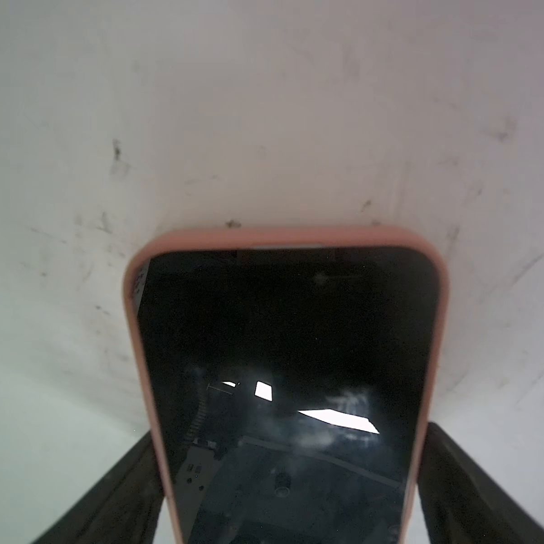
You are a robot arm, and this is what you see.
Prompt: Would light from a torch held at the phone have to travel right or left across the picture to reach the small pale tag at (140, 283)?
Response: left

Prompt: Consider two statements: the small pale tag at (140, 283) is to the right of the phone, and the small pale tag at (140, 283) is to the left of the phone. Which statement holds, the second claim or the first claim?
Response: the second claim

